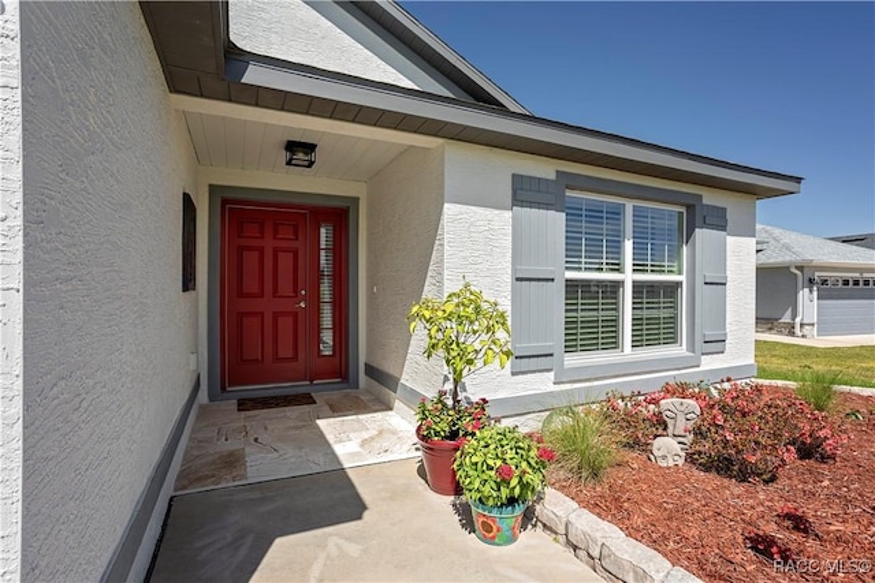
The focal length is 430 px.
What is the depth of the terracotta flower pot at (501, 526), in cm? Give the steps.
Opposite edges: (469, 506), (527, 506)
Real span ≈ 31.7 cm
Apparent span = 527 - 469 = 58 px
Depth = focal length × real span / apparent span = 430 × 31.7 / 58 = 235.0 cm
